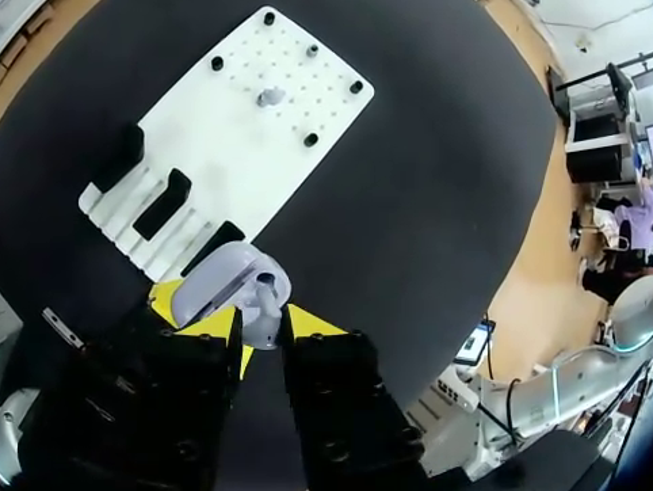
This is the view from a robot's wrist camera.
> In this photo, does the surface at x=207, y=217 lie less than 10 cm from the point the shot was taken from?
Nope
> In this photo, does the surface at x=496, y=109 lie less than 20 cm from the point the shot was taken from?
Nope
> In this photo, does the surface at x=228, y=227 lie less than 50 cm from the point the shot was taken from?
Yep
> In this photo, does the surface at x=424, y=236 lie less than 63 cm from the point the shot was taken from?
Yep
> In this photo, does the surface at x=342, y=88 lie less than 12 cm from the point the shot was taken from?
Nope
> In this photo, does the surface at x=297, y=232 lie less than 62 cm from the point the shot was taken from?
Yep
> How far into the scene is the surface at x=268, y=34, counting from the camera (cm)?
~23.5 cm
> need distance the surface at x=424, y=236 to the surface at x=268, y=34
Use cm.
~28.1 cm
